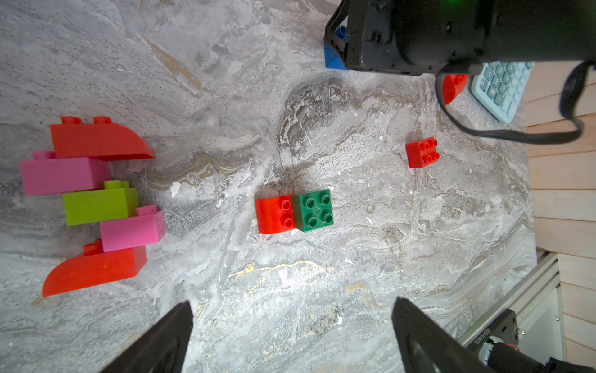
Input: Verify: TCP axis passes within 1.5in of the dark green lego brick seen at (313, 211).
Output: Yep
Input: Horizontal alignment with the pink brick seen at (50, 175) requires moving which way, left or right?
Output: left
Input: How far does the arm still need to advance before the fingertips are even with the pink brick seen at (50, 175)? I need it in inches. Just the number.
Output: 2.2
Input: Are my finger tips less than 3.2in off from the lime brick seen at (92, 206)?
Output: Nope
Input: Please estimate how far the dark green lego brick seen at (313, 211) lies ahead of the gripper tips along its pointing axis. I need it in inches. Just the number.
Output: 3.9
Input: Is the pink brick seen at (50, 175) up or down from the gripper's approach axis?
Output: up
